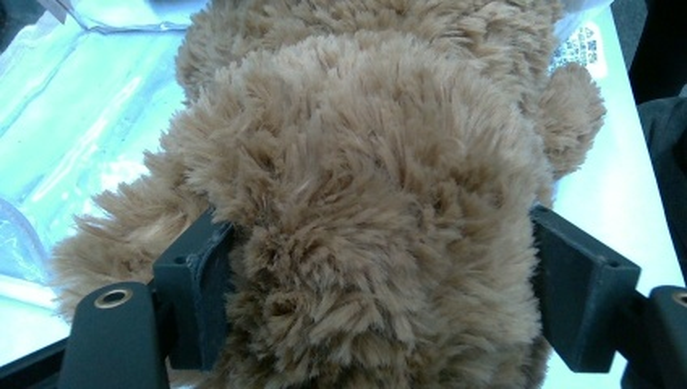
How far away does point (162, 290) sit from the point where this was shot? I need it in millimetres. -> 62mm
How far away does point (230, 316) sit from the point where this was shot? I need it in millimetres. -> 72mm
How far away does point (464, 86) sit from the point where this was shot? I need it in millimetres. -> 83mm
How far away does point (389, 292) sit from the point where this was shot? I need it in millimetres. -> 66mm
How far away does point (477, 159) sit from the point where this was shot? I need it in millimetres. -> 75mm
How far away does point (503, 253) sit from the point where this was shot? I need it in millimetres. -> 72mm
